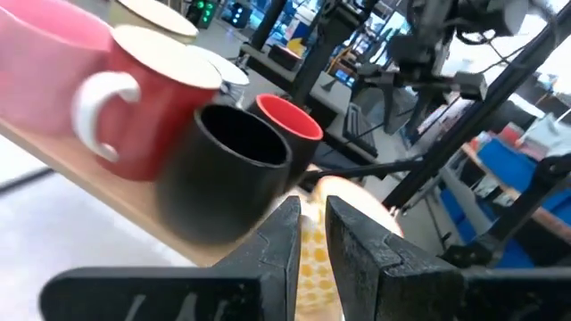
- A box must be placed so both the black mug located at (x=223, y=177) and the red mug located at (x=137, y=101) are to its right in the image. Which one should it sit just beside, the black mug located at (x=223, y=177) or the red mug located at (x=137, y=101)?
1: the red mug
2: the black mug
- 1
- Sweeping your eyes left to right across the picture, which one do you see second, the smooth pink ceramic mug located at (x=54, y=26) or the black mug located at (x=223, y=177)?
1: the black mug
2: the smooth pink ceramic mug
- 1
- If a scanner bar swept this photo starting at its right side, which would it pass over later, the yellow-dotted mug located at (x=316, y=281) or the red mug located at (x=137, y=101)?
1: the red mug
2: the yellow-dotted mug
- 1
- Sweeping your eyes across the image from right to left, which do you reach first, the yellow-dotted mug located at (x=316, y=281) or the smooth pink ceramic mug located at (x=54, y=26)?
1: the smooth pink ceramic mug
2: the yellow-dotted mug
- 2
